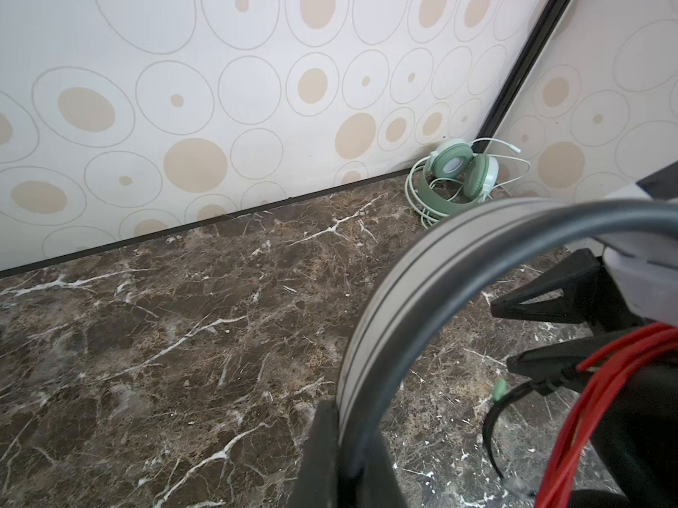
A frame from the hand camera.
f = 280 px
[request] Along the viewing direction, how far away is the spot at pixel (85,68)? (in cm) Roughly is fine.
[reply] Around 36 cm.
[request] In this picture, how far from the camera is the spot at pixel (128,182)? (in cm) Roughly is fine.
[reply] Its depth is about 48 cm.
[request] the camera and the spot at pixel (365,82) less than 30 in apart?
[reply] yes
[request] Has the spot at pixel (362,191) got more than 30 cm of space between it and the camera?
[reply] yes
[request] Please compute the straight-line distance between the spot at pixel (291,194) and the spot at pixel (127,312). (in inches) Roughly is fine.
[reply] My estimate is 15 in.
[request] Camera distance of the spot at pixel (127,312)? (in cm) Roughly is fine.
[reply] The depth is 45 cm.
